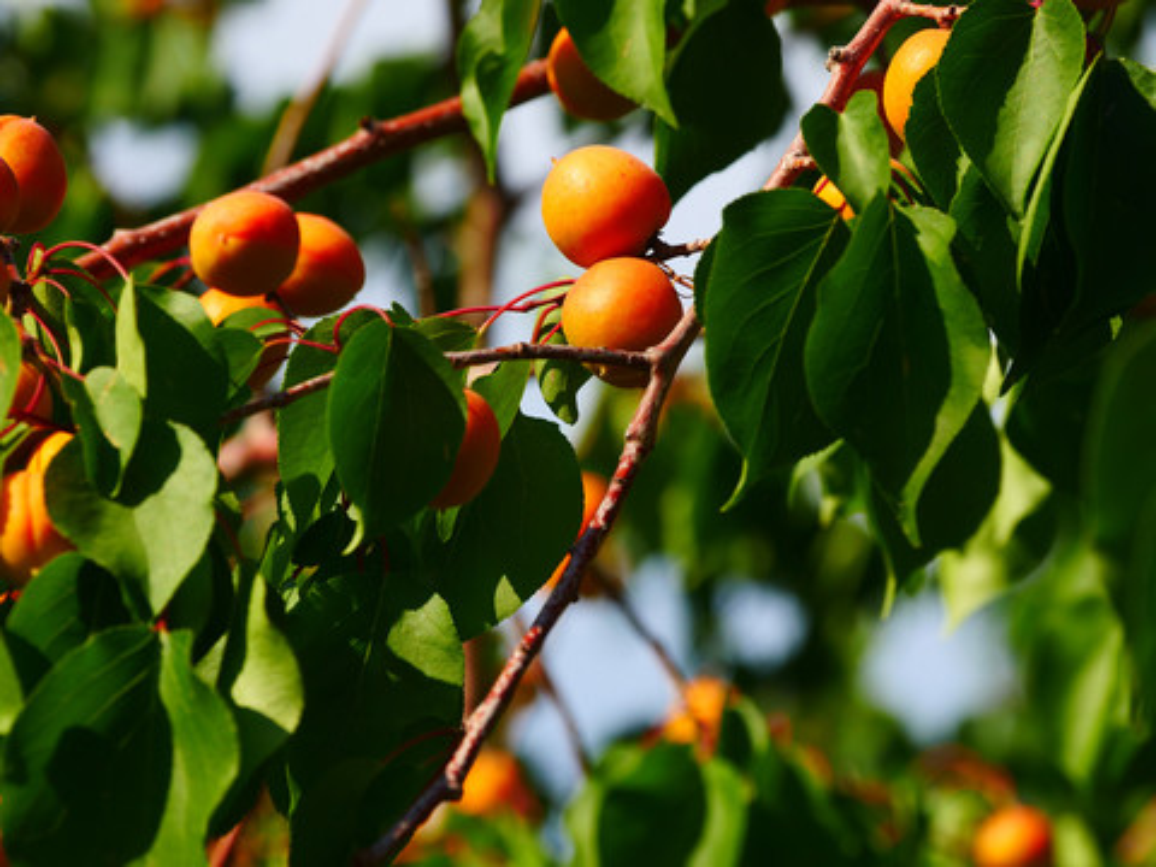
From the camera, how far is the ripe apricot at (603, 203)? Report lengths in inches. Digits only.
31.7
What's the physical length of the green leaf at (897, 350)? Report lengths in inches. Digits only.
3.7
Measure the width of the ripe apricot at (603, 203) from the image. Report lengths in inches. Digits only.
1.7
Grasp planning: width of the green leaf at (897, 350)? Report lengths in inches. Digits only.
2.1
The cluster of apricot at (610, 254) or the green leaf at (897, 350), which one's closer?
green leaf
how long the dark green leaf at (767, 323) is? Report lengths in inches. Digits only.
3.4
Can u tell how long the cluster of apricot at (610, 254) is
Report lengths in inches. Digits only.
3.2
